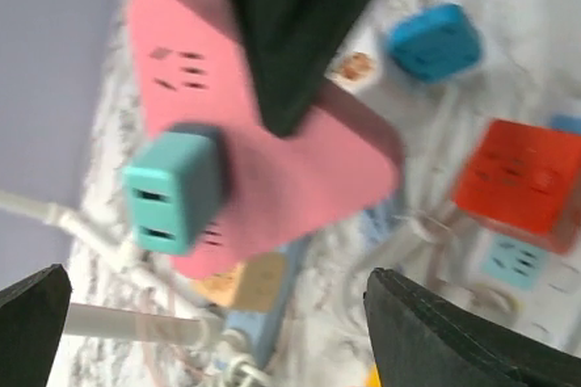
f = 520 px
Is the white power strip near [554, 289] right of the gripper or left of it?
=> right
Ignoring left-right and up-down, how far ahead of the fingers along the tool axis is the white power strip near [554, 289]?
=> 90mm
